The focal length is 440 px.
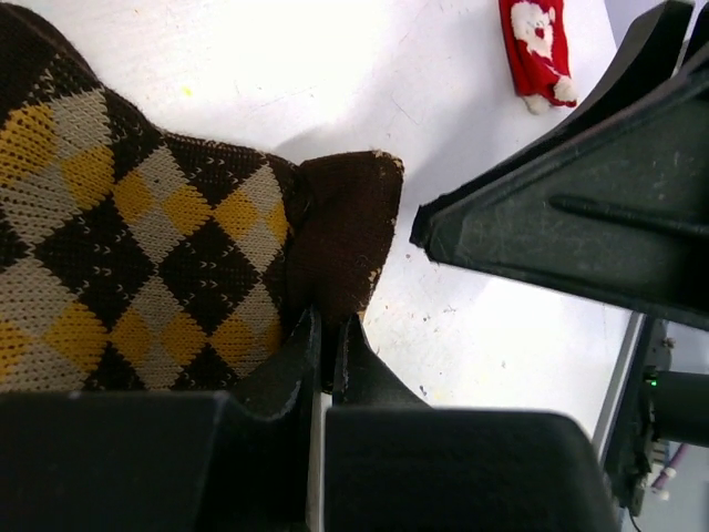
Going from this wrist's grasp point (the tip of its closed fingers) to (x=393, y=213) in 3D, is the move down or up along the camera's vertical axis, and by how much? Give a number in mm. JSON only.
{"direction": "up", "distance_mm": 36}

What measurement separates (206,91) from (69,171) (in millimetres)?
67

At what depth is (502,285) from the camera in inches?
10.25

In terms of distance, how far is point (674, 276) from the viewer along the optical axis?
0.377 feet

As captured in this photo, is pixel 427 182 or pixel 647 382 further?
pixel 647 382

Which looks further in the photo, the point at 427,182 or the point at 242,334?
the point at 427,182

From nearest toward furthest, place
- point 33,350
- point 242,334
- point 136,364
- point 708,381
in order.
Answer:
point 33,350
point 136,364
point 242,334
point 708,381

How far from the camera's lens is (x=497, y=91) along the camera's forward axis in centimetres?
27.4

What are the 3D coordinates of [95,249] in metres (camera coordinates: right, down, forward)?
(-0.056, -0.004, 0.094)

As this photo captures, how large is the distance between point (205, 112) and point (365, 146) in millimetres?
72

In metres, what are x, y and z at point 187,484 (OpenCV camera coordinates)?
(-0.012, 0.015, 0.031)

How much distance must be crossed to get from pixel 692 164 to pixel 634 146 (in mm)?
15

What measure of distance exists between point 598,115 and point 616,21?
0.445 meters

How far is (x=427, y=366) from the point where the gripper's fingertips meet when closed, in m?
0.077

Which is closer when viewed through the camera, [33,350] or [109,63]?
[33,350]

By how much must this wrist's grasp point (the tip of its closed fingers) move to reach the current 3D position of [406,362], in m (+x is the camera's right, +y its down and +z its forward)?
(0.030, 0.025, 0.048)

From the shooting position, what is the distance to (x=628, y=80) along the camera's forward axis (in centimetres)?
14.7

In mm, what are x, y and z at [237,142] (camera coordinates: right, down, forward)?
(-39, -43, 148)

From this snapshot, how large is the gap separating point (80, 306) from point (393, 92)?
6.53 inches

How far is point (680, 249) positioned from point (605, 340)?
0.298 meters

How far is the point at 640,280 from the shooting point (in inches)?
4.56

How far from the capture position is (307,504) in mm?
73

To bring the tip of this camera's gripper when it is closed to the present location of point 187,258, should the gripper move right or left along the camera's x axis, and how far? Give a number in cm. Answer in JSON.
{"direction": "left", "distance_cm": 3.8}

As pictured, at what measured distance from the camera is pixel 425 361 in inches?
8.14

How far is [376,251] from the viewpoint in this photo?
0.143 meters

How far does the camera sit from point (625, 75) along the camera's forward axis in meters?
0.147

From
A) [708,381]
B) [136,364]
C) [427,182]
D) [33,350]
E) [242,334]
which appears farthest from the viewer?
[708,381]
